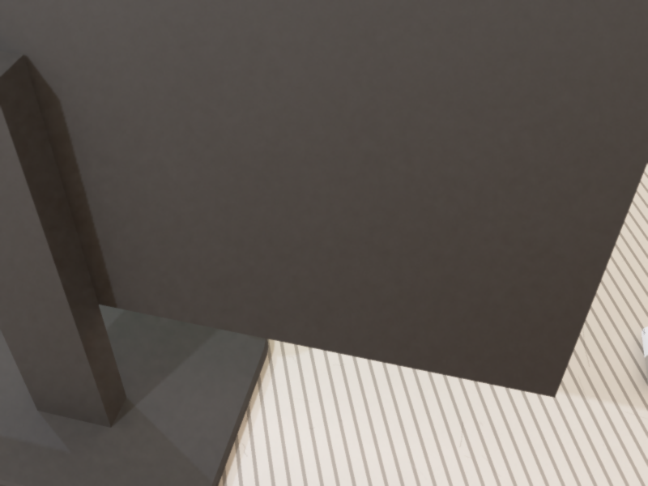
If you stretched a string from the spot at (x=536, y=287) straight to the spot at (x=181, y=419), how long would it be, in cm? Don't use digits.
Twenty-seven centimetres.
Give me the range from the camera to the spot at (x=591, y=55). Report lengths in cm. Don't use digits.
Twenty-eight centimetres.
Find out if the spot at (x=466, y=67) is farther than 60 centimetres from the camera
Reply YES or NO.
NO.
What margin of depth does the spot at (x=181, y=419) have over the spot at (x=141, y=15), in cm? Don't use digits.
Twenty centimetres.
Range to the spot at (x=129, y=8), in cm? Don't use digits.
Thirty-one centimetres.
